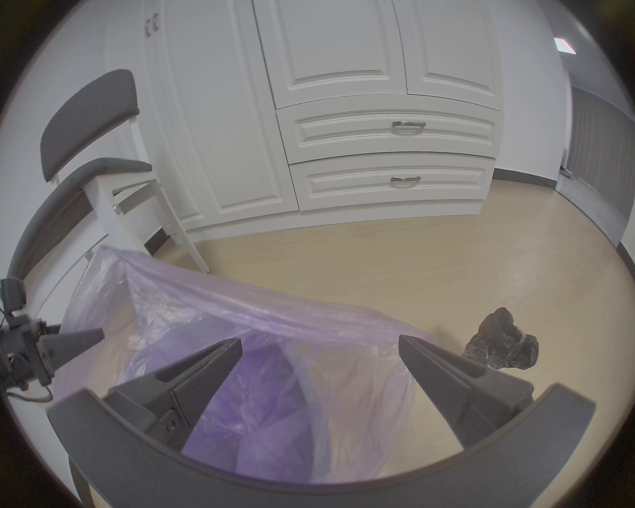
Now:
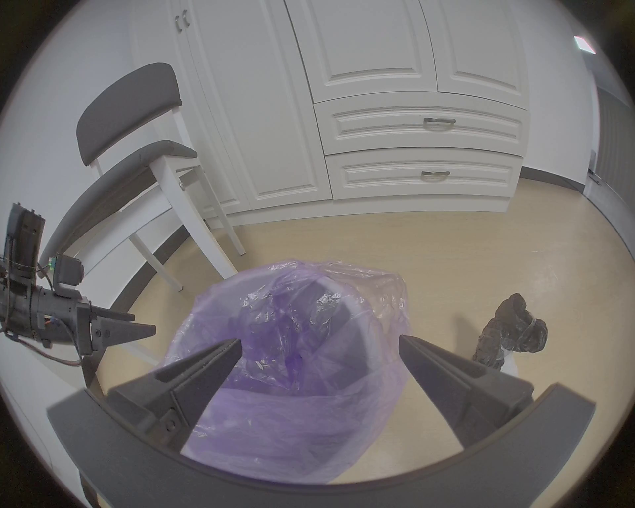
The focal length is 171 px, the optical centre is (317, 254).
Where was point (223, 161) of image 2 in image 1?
[184, 173]
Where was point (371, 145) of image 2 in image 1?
[337, 152]
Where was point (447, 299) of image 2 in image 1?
[424, 311]
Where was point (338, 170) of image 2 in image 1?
[303, 179]
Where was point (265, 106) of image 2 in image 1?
[225, 113]
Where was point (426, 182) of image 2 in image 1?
[396, 188]
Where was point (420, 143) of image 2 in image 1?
[389, 148]
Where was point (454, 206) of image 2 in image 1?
[425, 211]
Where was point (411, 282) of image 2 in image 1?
[385, 296]
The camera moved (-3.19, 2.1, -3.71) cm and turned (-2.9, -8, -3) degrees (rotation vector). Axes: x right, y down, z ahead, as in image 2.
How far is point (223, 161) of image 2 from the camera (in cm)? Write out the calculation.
In image 1: (184, 173)
Lens distortion: too large to triangulate
Depth by eye ≈ 63.4 cm
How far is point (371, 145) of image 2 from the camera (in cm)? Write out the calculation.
In image 1: (337, 152)
Lens distortion: too large to triangulate
Depth by eye ≈ 49.5 cm
